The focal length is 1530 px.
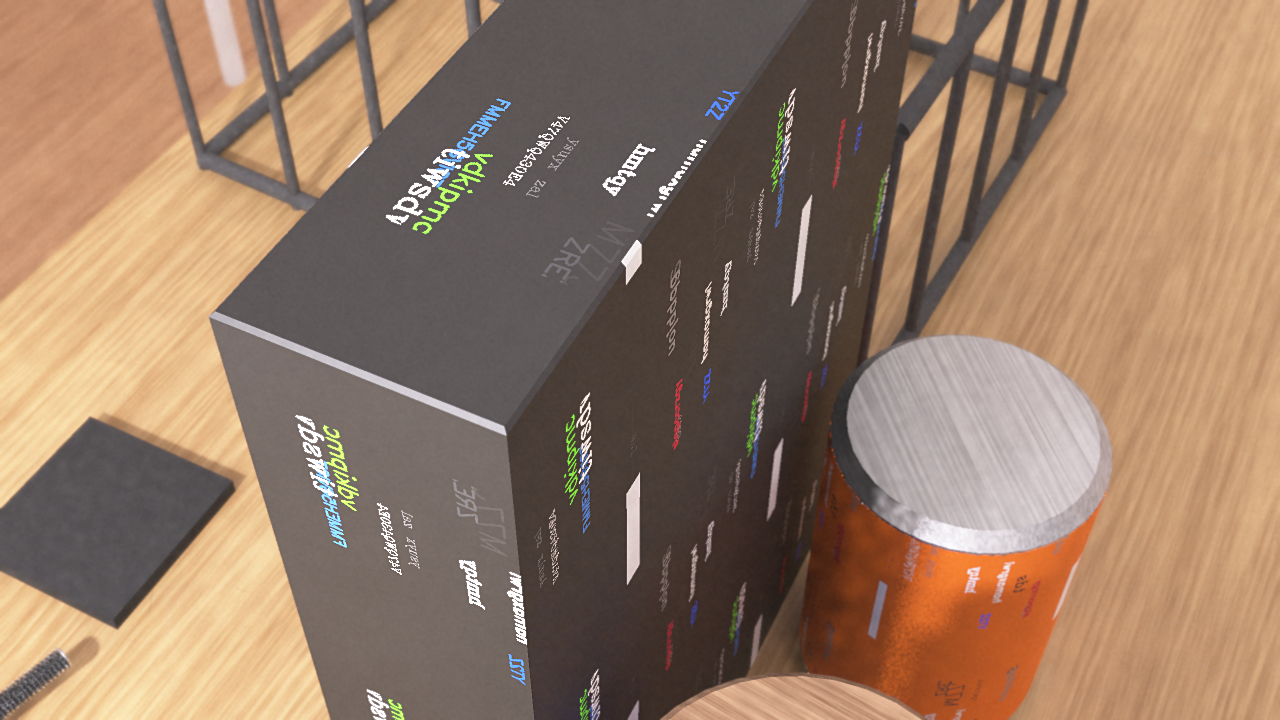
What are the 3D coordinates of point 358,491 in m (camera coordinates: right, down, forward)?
(-0.045, 0.021, 0.247)

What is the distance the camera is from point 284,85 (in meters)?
0.658

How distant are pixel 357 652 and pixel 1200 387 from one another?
1.222 feet

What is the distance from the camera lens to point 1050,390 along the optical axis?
41.1cm

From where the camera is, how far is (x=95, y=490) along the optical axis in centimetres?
51.7

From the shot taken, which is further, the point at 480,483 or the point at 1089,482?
the point at 1089,482

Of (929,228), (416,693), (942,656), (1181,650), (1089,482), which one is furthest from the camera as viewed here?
(929,228)

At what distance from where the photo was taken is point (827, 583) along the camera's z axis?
433 millimetres

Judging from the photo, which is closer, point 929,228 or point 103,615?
point 103,615

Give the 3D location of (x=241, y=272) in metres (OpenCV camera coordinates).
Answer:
(-0.155, -0.034, 0.594)

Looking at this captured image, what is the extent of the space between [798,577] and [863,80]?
0.680 ft

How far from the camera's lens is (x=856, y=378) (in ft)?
1.363

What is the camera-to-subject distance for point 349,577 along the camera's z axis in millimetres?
271

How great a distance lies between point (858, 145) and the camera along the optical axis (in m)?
0.363

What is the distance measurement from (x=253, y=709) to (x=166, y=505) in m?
0.083

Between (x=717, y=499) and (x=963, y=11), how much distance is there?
375 mm

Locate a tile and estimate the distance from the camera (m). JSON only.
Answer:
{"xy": [106, 520], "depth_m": 0.509}

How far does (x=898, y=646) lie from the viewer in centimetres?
42.1
